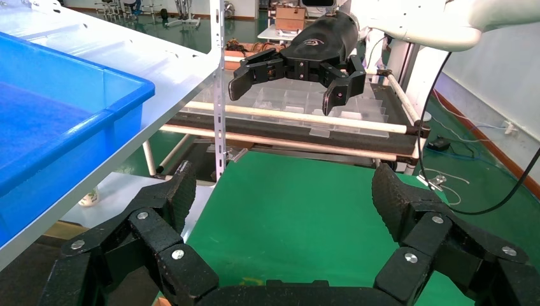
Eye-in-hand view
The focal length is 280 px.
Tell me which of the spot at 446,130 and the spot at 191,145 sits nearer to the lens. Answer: spot at 191,145
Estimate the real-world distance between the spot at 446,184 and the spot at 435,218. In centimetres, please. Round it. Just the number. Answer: 235
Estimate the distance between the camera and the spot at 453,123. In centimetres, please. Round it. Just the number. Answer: 296
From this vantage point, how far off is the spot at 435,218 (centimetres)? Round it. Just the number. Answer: 11
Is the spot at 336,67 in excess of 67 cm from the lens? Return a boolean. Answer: false
